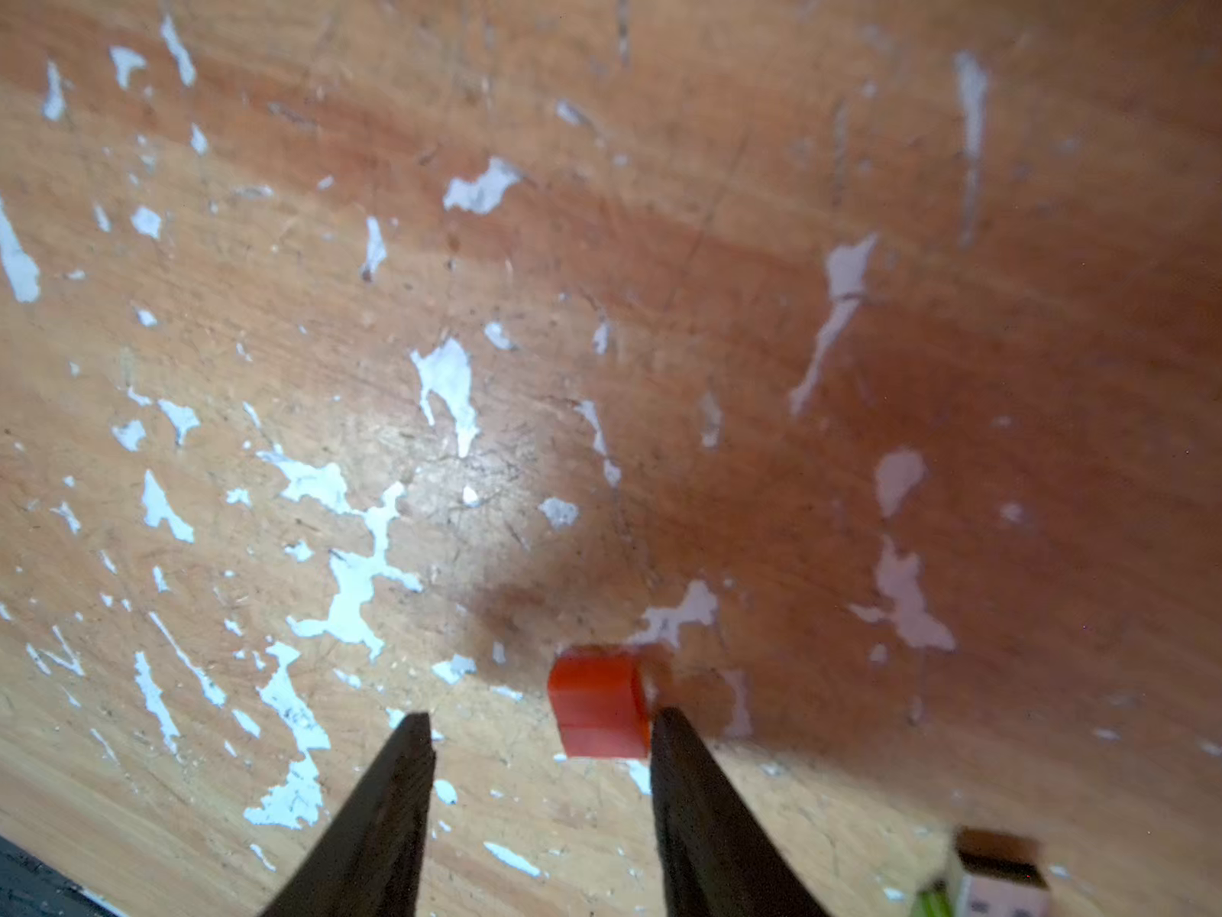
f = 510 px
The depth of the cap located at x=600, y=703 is 4 in.
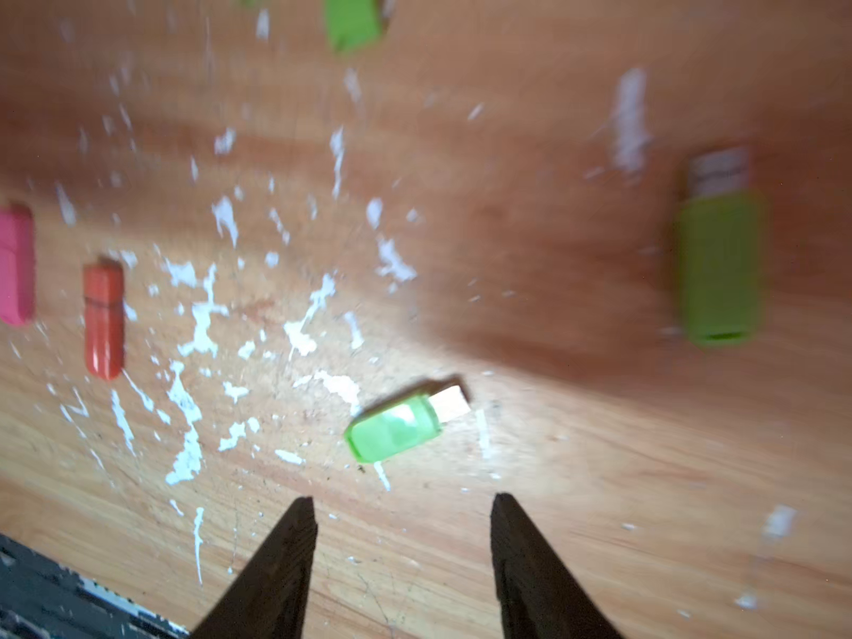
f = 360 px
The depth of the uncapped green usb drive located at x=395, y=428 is 6 in.
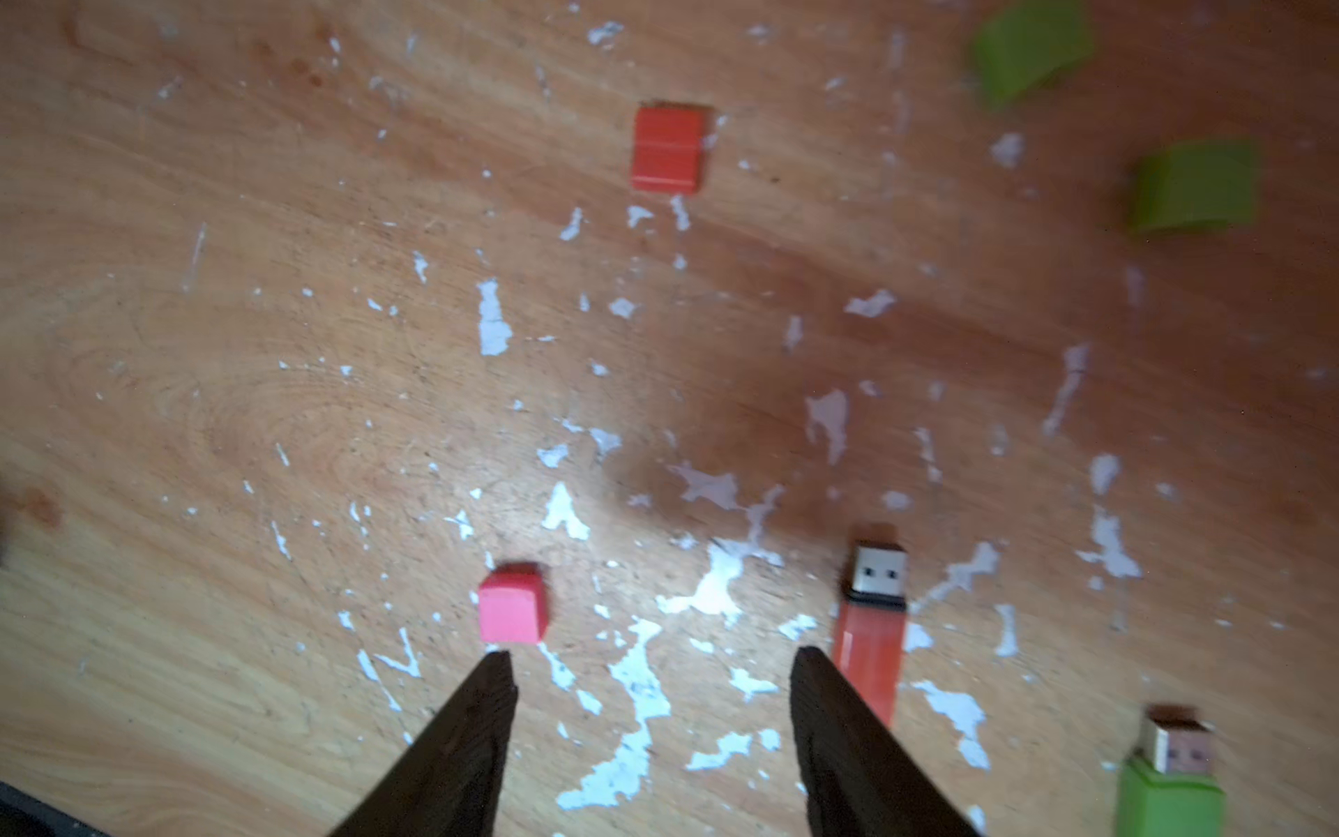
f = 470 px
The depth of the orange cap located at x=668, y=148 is 5 in.
